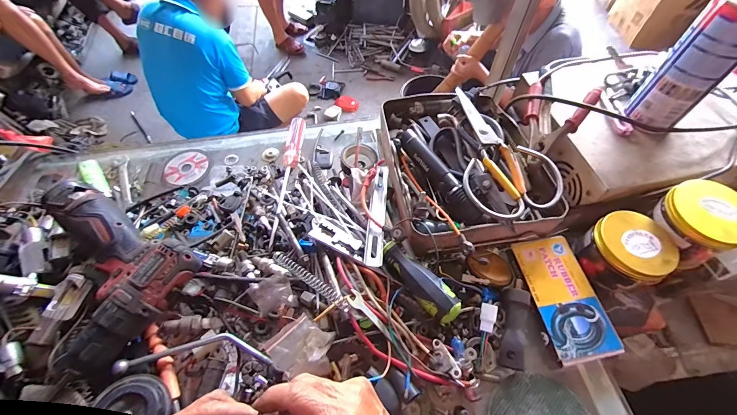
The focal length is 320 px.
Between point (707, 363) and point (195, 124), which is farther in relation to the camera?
point (195, 124)

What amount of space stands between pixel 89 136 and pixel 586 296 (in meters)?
2.647

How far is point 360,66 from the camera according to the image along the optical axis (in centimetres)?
215.5

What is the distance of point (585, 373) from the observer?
34.7cm

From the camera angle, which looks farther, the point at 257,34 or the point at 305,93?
the point at 257,34

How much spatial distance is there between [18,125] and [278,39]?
1.677 metres

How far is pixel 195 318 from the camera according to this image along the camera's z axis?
364 mm

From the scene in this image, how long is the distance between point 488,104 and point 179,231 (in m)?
0.503

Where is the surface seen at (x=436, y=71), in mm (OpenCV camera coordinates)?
(459, -917, 2134)

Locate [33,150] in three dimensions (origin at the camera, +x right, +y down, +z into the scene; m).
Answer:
(-0.519, -0.088, 0.491)

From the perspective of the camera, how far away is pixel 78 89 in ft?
6.832

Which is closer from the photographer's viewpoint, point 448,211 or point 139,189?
point 448,211

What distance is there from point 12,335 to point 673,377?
2.690 ft

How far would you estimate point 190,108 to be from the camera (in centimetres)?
135.7

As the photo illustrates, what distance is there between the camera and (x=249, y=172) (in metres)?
0.486

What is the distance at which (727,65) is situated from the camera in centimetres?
35.3

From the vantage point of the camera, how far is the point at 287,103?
146.7 cm

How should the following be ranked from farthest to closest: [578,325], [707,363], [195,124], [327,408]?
[195,124], [707,363], [578,325], [327,408]

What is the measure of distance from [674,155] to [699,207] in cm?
9.0

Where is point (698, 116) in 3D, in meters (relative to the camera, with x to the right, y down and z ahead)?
(0.489, -0.135, 0.468)

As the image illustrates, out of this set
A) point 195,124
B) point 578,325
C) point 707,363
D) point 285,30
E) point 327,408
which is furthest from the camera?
point 285,30

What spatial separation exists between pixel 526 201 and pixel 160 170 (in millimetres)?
523

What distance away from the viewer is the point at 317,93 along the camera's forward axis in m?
2.025
